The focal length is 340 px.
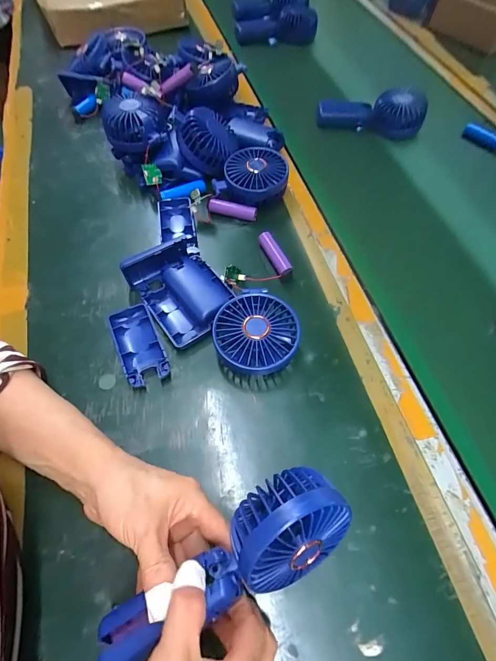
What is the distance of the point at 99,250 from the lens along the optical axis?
0.438 metres

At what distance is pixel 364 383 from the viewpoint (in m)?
0.350

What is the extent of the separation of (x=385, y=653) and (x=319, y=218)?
0.452 m

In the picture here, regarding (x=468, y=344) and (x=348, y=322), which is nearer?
(x=348, y=322)

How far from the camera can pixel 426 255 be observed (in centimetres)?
71.9

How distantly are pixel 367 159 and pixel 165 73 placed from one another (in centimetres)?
39.2

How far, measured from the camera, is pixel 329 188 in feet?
2.266

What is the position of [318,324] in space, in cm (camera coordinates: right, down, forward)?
(8.1, -0.6, 38.6)

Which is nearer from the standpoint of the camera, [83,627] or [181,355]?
[83,627]

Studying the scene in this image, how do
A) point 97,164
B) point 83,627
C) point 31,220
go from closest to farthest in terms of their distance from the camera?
point 83,627, point 31,220, point 97,164

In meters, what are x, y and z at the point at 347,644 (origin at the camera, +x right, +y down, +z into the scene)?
(0.075, 0.237, 0.253)

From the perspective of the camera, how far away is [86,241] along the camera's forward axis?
444mm

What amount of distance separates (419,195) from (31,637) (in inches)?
31.79

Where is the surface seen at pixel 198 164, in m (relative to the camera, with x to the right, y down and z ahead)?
(-0.070, -0.236, 0.478)

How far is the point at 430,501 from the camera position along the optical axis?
0.299m

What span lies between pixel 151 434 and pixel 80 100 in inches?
23.07

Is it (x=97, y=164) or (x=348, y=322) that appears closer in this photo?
(x=348, y=322)

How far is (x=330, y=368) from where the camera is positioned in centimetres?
35.9

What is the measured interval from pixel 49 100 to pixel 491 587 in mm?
925

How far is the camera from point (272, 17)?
79.2 cm

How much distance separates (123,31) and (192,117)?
1.135 feet

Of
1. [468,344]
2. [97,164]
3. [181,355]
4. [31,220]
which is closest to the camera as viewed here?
[181,355]

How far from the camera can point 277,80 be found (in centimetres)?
79.4
